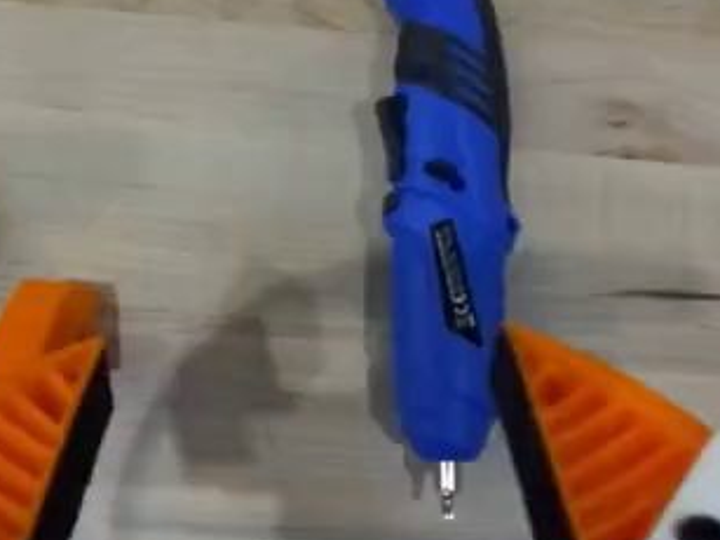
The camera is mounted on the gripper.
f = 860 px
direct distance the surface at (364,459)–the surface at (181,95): 18.0 centimetres
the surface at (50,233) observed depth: 37.0 centimetres
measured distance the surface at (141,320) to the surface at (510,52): 20.2 centimetres
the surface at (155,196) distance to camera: 37.5 centimetres
